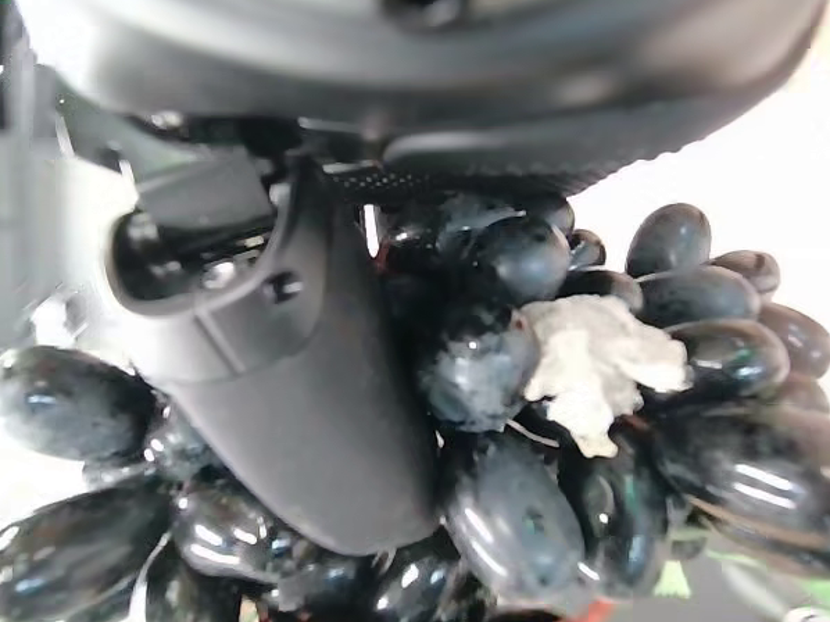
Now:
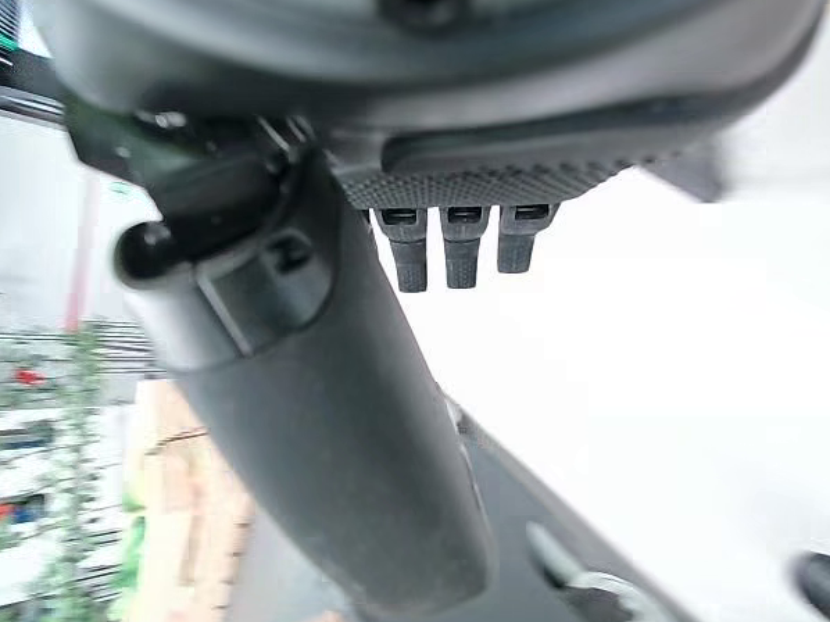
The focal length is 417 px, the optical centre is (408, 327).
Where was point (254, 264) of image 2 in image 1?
moved
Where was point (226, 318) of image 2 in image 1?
moved
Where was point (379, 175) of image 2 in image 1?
on the gripper
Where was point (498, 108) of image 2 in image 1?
moved
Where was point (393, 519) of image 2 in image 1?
moved
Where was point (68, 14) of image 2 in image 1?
on the gripper
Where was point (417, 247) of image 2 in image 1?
moved
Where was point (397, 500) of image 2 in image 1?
moved
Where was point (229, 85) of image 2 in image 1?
on the gripper
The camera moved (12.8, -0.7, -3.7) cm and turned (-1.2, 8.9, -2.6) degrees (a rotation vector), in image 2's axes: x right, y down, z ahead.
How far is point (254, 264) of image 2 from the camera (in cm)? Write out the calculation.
Match in image 1: it moved, so can't triangulate
Depth: about 5.3 cm
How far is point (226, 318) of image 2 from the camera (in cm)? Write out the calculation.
Match in image 1: it moved, so can't triangulate
Depth: about 5.5 cm
